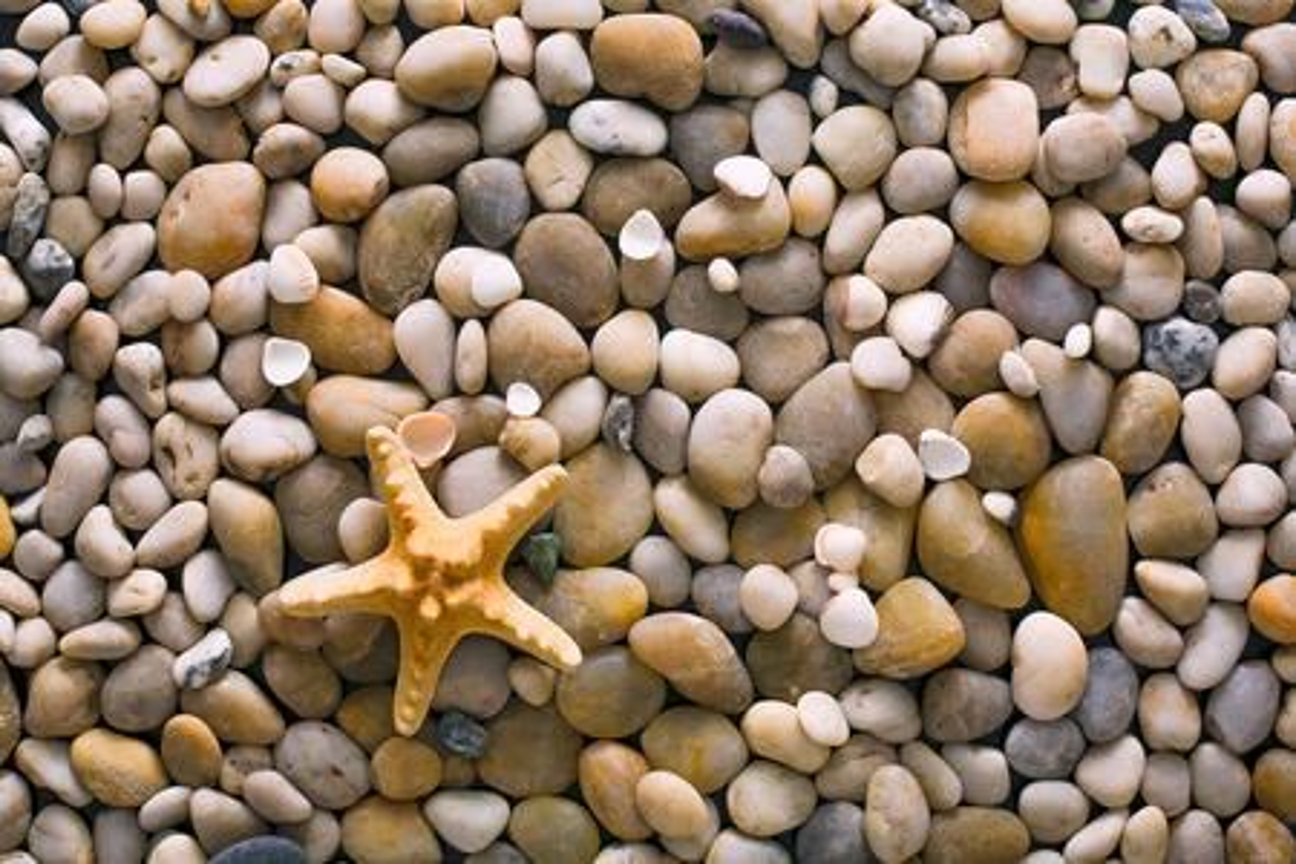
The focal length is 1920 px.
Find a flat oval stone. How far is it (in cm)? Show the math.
Pixel: (1075, 540)
Edge pixels: (1069, 459), (1084, 632)
Apparent size = √((1084 - 1069)² + (632 - 459)²) = 174 px
Physical size ≈ 5.9 cm
Distance = focal length · physical size / apparent size = 1920 · 5.9 / 174 = 65.1 cm
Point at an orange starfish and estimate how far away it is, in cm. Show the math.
Pixel: (439, 577)
Edge pixels: (295, 614), (565, 485)
Apparent size = √((565 - 295)² + (614 - 485)²) = 299 px
Physical size ≈ 9.8 cm
Distance = focal length · physical size / apparent size = 1920 · 9.8 / 299 = 62.9 cm
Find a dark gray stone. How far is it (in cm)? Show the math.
Pixel: (963, 704)
Edge pixels: (923, 712), (1012, 695)
Apparent size = √((1012 - 923)² + (712 - 695)²) = 91 px
Physical size ≈ 3.1 cm
Distance = focal length · physical size / apparent size = 1920 · 3.1 / 91 = 65.4 cm
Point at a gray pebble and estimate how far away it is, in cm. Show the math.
Pixel: (1107, 695)
Edge pixels: (1098, 741), (1113, 649)
Apparent size = √((1113 - 1098)² + (741 - 649)²) = 93 px
Physical size ≈ 3.2 cm
Distance = focal length · physical size / apparent size = 1920 · 3.2 / 93 = 66.1 cm
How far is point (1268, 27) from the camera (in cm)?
66.4
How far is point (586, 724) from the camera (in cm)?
65.9
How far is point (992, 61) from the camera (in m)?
0.661
